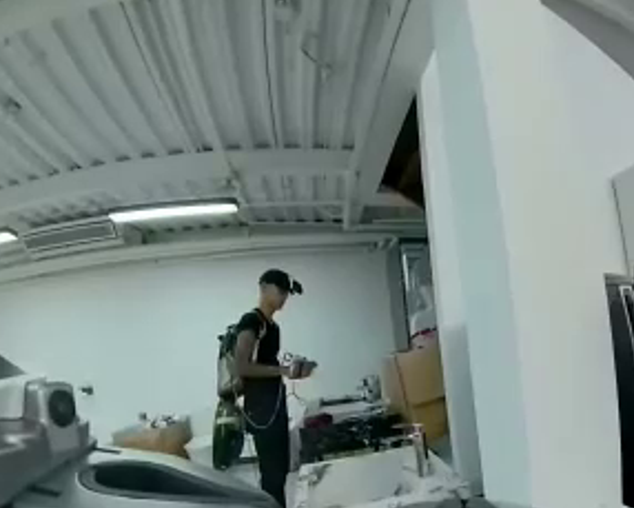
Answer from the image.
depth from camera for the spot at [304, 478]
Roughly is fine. 0.97 m
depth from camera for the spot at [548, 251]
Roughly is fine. 0.51 m
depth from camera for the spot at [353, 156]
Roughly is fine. 2.80 m
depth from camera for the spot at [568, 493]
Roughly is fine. 0.37 m
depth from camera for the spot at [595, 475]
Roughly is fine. 0.38 m
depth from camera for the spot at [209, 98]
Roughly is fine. 2.38 m
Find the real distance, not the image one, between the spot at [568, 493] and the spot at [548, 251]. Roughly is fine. 0.47 m
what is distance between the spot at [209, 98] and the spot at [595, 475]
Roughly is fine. 2.76 m
